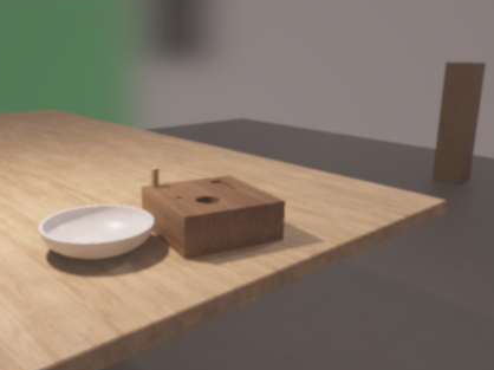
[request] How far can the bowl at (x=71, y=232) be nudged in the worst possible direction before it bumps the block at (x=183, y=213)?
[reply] 1.5 centimeters
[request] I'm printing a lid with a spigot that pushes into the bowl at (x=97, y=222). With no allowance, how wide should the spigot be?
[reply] 15.3 centimeters
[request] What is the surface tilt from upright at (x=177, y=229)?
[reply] 0°
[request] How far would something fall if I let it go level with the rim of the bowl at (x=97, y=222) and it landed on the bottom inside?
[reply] 3.5 centimeters
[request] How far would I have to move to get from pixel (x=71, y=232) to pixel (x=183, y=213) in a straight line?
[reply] 19.0 centimeters
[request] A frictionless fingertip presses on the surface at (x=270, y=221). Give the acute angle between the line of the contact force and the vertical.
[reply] 90°
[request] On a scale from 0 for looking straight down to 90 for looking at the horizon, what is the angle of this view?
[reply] 75°
